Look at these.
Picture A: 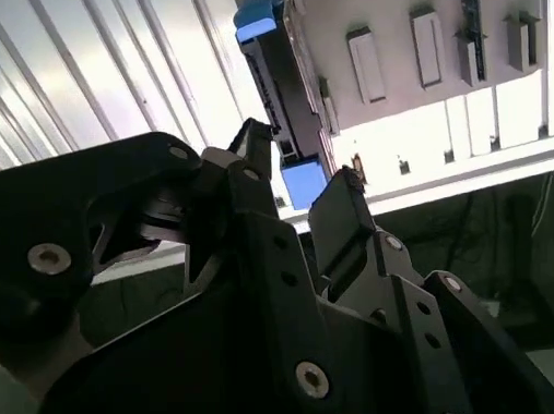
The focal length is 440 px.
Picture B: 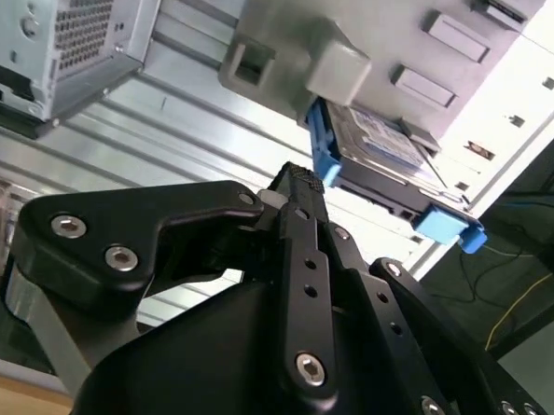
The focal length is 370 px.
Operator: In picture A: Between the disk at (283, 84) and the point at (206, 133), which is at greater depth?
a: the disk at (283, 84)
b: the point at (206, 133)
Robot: b
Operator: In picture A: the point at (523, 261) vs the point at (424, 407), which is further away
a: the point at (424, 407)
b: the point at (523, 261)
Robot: b
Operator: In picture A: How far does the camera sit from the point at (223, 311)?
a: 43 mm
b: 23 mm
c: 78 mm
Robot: c
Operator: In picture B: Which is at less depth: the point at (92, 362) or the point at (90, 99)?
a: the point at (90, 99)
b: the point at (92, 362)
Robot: b
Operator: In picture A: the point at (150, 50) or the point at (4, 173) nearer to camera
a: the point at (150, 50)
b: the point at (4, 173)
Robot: b
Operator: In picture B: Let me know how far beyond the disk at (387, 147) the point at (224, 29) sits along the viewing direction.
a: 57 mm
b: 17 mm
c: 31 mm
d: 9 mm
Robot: a
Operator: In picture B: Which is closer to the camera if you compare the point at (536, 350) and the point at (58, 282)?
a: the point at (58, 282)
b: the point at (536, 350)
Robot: a
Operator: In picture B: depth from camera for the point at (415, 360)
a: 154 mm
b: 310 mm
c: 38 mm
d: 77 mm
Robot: d
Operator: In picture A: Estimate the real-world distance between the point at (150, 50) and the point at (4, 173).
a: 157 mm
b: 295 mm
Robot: b
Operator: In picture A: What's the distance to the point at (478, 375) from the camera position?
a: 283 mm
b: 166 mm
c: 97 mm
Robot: c
